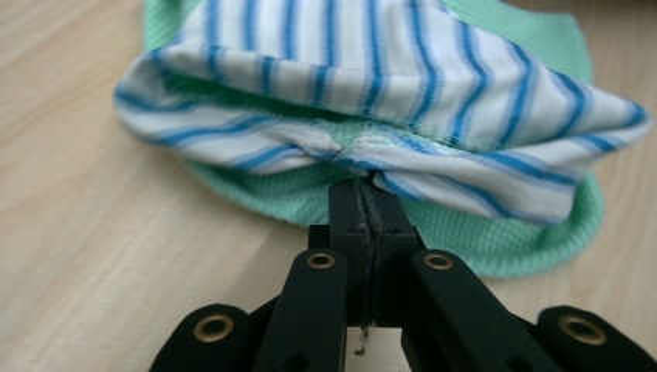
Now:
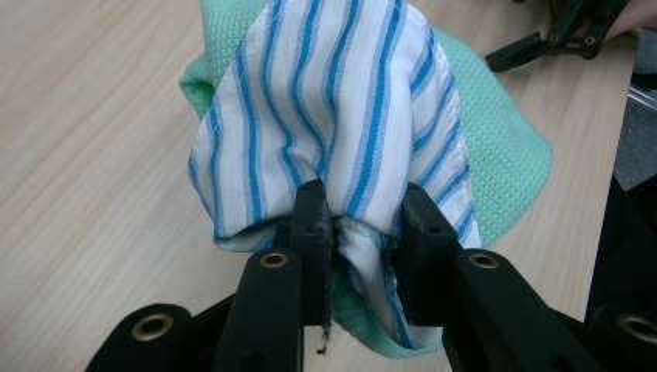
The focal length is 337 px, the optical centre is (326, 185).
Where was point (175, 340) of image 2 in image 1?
on the gripper
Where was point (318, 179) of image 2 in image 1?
moved
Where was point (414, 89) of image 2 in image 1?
out of view
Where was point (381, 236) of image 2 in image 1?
moved
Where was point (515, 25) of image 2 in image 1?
out of view
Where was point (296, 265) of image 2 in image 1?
on the gripper
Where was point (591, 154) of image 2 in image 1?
out of view
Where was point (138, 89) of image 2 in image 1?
out of view
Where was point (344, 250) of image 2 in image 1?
moved
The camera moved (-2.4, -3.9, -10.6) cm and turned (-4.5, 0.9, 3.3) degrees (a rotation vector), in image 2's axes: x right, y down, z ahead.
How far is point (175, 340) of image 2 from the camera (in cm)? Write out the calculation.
Same point in image 1: it moves with the camera, so can't triangulate
Depth by eye ≈ 5.4 cm
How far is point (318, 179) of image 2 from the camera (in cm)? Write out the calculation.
Same point in image 1: it moved, so can't triangulate
Depth by eye ≈ 9.9 cm
